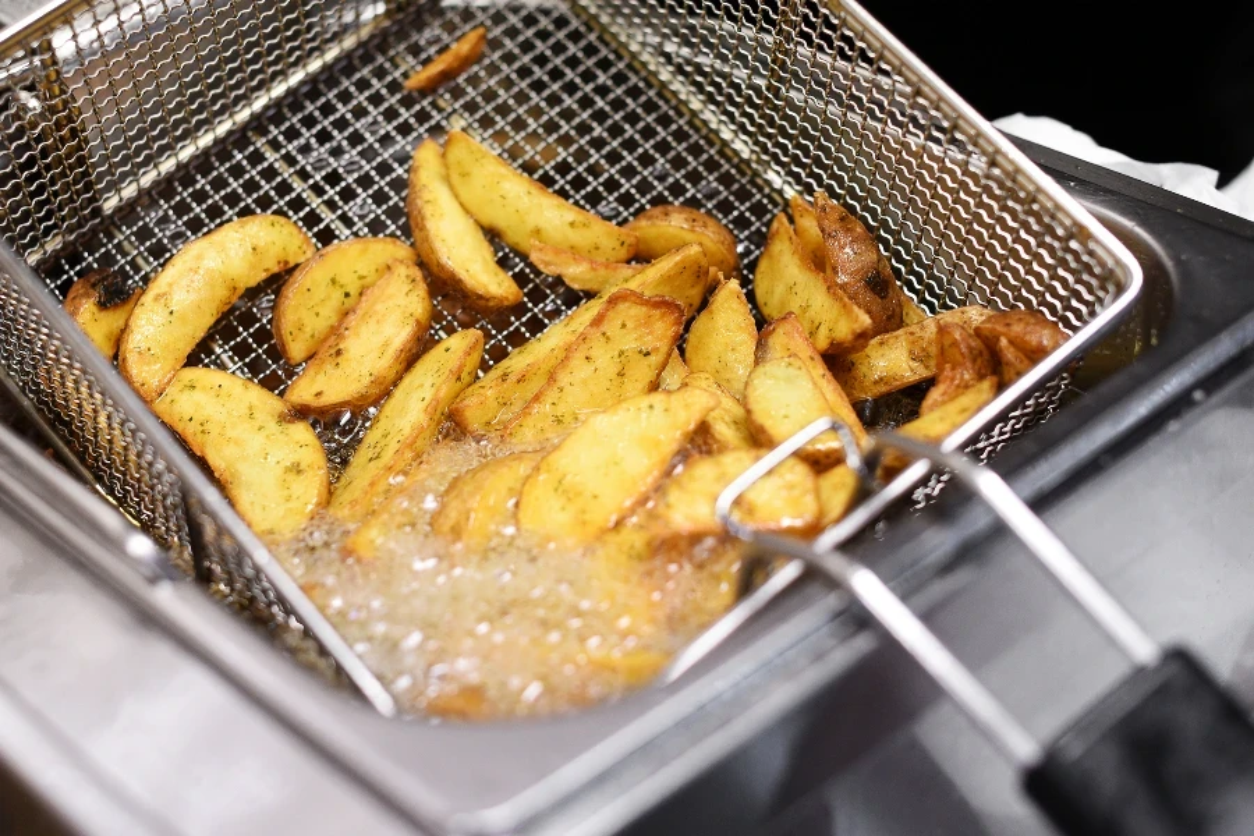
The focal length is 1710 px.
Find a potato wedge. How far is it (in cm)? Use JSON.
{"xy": [560, 335], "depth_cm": 51.0}
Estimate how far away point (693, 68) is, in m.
0.604
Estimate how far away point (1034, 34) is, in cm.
69.8
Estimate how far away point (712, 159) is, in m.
0.603
